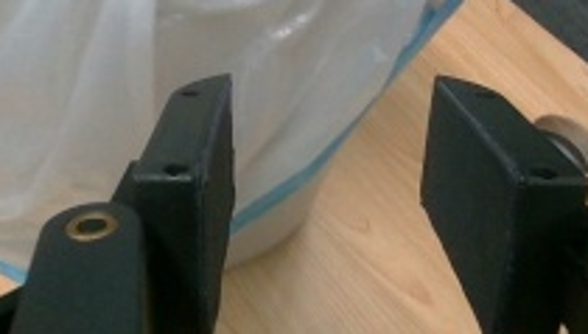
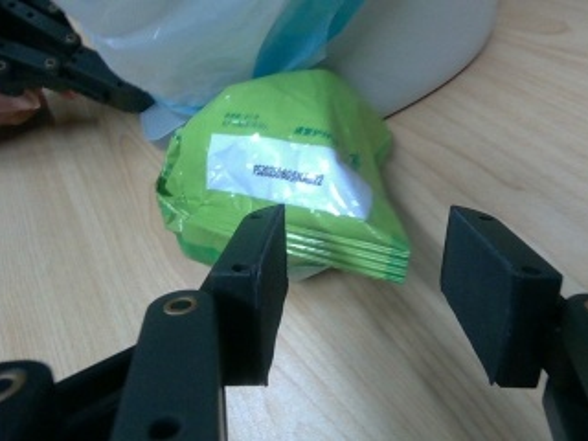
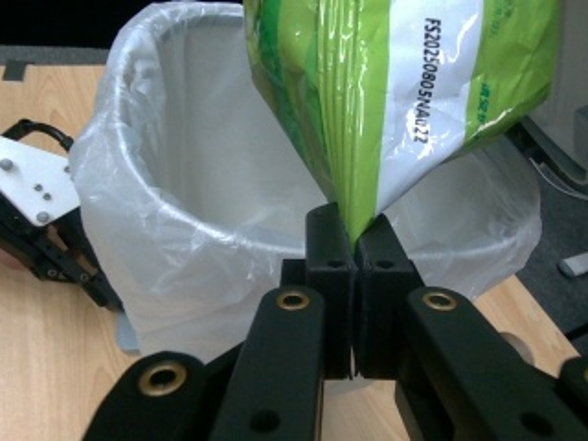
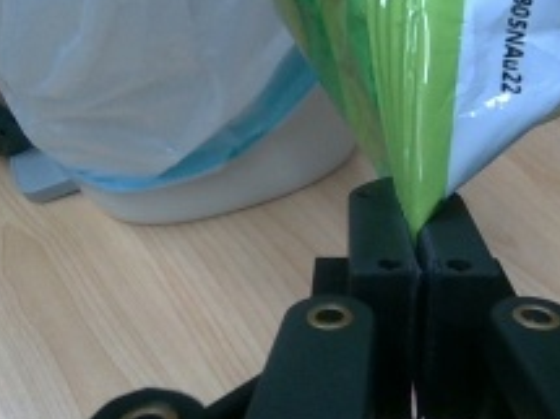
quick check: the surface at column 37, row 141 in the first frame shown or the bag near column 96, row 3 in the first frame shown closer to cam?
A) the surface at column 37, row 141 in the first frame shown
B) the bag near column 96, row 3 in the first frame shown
B)
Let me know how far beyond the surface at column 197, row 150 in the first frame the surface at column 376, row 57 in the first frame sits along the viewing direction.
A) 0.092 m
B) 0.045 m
A)
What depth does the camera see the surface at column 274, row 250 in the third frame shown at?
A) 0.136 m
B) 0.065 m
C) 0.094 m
A)
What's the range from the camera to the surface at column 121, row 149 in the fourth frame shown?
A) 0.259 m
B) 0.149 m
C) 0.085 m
A)
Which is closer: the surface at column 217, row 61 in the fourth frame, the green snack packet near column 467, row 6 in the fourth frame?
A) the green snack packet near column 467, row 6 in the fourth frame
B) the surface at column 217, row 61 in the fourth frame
A)
